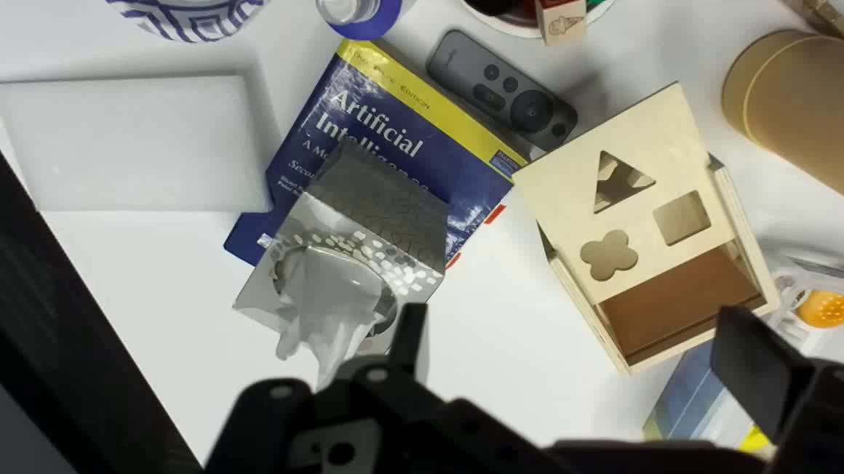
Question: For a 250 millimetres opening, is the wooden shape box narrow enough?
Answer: Yes

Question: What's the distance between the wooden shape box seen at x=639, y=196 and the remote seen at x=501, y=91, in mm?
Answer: The vector from the wooden shape box to the remote has a length of 160 millimetres.

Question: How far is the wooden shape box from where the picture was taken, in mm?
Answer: The distance between the lens and the wooden shape box is 392 millimetres.

